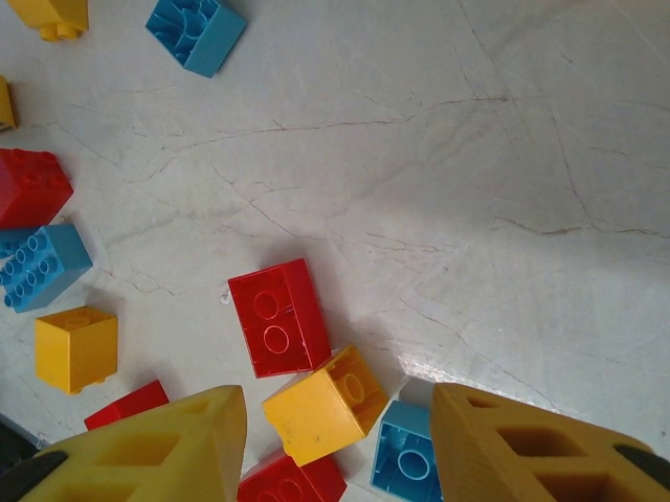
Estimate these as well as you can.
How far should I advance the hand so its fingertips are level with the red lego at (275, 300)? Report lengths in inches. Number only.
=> 3.4
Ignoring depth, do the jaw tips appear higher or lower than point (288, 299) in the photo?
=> lower
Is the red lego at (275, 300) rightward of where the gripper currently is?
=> no
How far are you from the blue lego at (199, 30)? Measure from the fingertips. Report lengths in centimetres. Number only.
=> 18.4
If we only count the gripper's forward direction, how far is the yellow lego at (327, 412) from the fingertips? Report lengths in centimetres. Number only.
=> 5.3
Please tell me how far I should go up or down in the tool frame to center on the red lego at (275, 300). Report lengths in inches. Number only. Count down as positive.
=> 1.1
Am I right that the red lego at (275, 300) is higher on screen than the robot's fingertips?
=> yes
